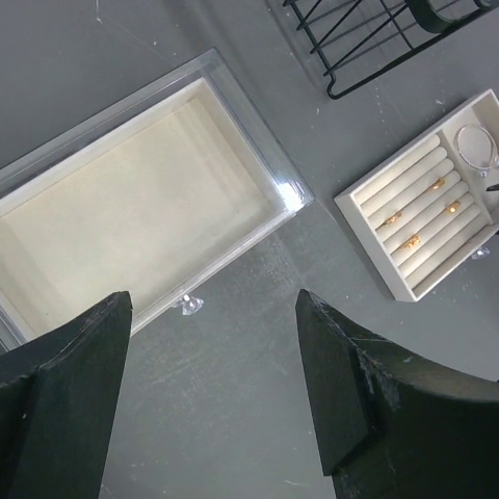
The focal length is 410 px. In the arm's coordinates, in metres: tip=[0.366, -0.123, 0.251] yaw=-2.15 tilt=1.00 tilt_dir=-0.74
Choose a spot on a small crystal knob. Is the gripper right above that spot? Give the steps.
Small crystal knob: at (190, 305)
Going straight down, the gripper lands at: (161, 299)
Gap right in the image ≈ 0.025 m
Gap up in the image ≈ -0.005 m
Image right, in the arm's axes = (cos(yaw), sin(yaw)) = (cos(-2.15), sin(-2.15)) = (-0.547, -0.837)
Image up, in the arm's axes = (-sin(yaw), cos(yaw)) = (0.837, -0.547)
Move = gap right · image right + gap up · image up = 0.025 · (-0.547, -0.837) + (-0.005) · (0.837, -0.547) = (-0.018, -0.018) m
Goal = tip + move = (0.366, -0.123) + (-0.018, -0.018) = (0.348, -0.141) m
Length of the move = √((-0.018)² + (-0.018)²) = 0.025 m
Lined up (within 0.02 m)? 0.025 ≥ 0.02, so no
